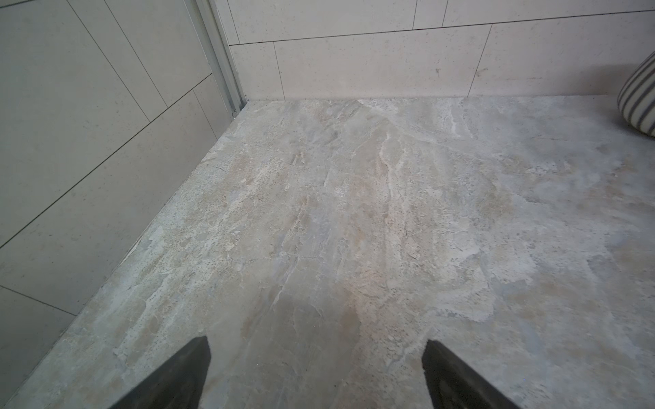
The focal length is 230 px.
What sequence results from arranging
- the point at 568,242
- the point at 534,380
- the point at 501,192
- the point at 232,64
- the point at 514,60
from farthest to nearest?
the point at 232,64 > the point at 514,60 > the point at 501,192 > the point at 568,242 > the point at 534,380

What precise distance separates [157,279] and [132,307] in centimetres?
2.4

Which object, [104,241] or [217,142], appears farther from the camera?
[217,142]

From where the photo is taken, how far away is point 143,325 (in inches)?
6.80

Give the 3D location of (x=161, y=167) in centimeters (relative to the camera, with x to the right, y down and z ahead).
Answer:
(-21.3, -5.2, 30.5)

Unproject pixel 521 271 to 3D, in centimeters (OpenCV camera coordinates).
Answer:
(14.3, 4.2, 16.4)

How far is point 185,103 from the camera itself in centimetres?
33.4

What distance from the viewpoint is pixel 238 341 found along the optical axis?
0.158 metres

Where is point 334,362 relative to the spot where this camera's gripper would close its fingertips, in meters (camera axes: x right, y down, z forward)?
(0.008, 0.039, 0.048)

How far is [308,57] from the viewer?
1.166ft

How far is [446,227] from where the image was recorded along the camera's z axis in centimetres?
19.3

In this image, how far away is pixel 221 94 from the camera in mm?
390

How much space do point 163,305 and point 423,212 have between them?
0.228 meters

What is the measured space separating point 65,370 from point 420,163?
1.097 feet

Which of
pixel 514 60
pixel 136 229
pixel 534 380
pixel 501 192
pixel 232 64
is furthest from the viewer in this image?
pixel 232 64

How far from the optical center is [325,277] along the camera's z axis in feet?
0.587

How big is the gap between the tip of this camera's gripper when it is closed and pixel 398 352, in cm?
7.5

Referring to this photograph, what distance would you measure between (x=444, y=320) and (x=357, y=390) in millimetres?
70

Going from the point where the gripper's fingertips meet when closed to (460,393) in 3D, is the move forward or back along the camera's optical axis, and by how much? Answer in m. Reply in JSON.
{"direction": "back", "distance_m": 0.024}

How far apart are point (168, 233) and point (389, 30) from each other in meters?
0.360

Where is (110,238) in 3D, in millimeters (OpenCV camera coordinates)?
(-233, 30, 253)

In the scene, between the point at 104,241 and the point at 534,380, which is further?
the point at 104,241

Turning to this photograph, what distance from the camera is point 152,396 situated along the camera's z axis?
0.197 ft

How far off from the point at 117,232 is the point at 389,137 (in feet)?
1.098

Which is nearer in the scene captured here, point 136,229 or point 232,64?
point 136,229

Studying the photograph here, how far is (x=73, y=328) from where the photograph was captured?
0.585ft

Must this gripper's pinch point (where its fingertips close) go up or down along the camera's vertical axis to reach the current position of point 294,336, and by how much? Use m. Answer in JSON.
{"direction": "down", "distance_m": 0.030}
